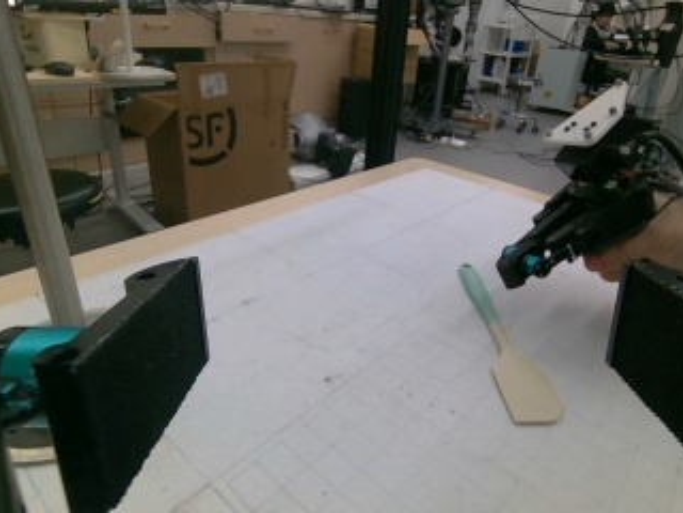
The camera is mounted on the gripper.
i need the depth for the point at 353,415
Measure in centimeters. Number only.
30.2

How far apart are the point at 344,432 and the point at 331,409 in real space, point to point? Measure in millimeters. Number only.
21

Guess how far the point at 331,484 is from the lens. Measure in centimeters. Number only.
25.7

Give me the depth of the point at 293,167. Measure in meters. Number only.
2.543

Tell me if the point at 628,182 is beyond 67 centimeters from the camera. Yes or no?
no

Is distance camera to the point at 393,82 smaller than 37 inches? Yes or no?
no

